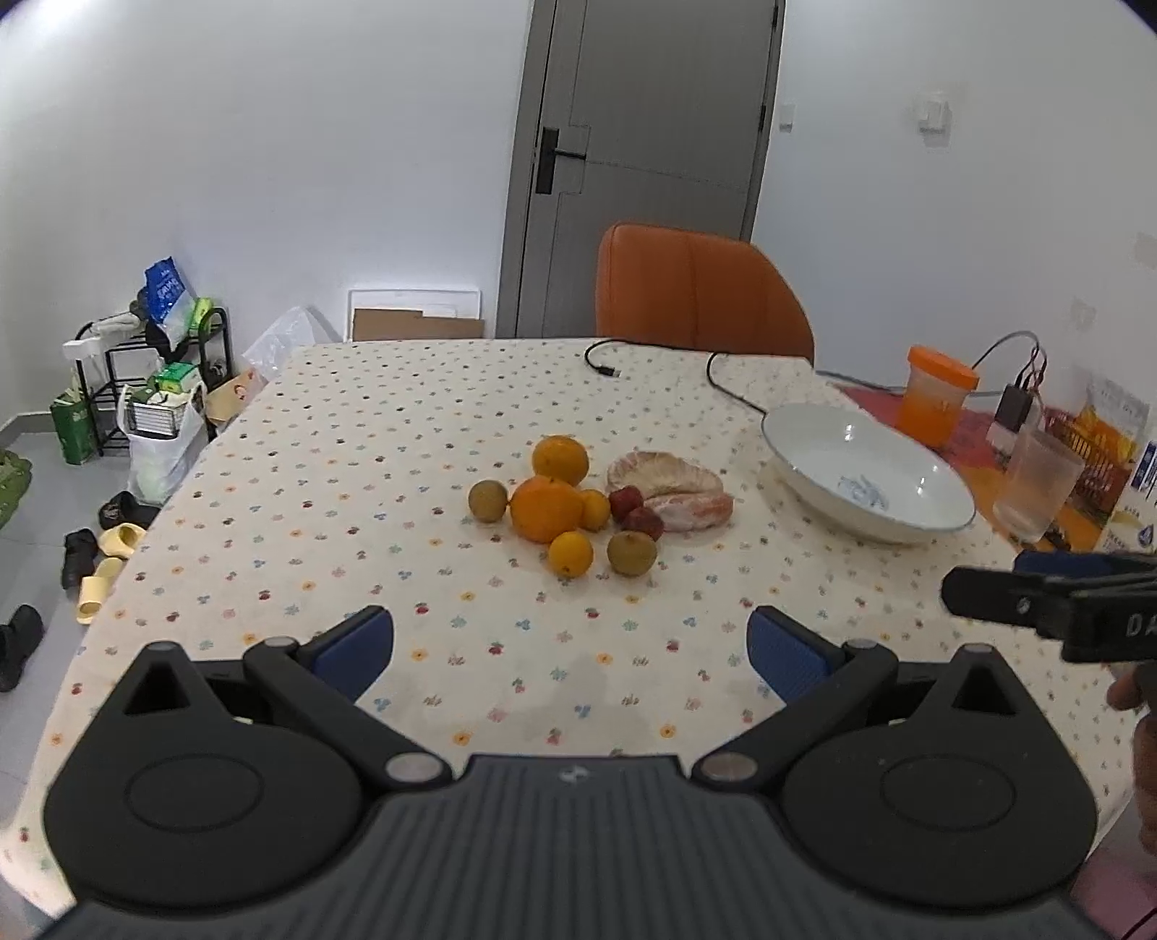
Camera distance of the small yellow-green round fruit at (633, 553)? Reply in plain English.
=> 30.1 centimeters, roughly.
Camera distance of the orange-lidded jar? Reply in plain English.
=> 54.4 centimeters, roughly.
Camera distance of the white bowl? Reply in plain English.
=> 45.2 centimeters, roughly.
